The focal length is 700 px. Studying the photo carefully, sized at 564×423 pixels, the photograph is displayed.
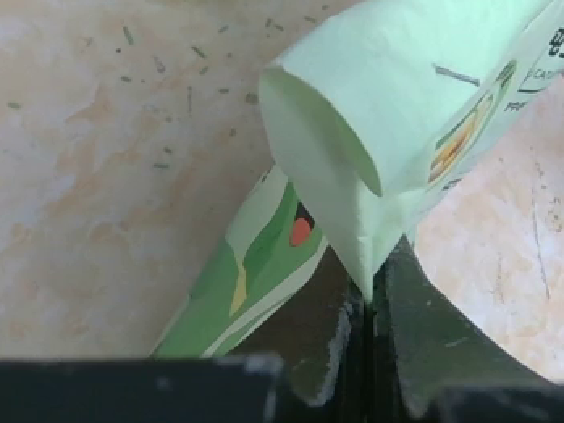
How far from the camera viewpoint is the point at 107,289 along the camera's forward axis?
34.9 cm

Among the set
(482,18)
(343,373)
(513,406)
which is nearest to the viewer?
(513,406)

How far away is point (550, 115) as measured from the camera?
487mm

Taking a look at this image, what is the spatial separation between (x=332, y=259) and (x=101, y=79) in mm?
276

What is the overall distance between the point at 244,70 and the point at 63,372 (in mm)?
371

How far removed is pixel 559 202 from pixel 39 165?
33.5cm

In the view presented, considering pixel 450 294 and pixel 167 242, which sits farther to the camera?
pixel 450 294

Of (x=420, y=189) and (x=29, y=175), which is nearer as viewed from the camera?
(x=420, y=189)

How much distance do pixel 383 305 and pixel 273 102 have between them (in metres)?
0.033

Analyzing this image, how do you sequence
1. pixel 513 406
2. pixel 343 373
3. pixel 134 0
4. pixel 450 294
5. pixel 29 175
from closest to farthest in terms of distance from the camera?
pixel 513 406
pixel 343 373
pixel 29 175
pixel 134 0
pixel 450 294

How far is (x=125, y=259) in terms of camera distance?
35.4cm

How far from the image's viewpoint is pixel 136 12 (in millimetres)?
378

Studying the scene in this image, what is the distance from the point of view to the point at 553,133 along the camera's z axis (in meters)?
0.484

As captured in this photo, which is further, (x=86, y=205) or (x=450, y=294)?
(x=450, y=294)

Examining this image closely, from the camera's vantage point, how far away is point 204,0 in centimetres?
39.5

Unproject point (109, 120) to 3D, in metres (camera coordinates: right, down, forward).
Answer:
(-0.086, -0.047, 0.363)

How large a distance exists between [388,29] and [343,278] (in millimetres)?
40

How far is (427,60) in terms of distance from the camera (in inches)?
3.62

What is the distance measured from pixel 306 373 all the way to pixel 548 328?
0.417m

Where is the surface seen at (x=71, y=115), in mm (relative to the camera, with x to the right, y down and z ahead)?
(-102, -48, 356)

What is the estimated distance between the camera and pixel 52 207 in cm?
34.6

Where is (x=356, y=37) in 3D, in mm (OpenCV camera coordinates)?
(10, -22, 88)

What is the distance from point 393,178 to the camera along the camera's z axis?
90 mm
